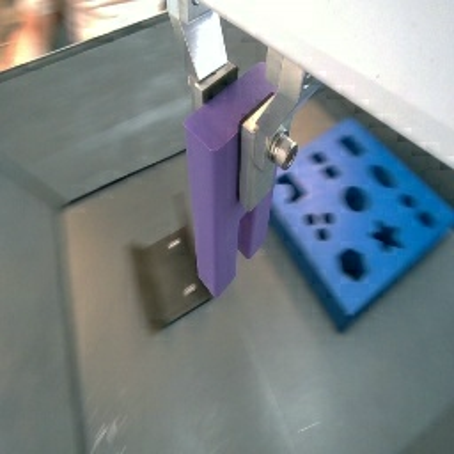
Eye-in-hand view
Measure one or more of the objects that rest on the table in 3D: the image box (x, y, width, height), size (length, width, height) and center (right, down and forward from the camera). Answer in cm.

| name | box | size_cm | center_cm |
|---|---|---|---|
| metal bracket | [131, 227, 82, 101] | [11.7, 9.9, 3.0] | [-9.4, 5.8, 45.5] |

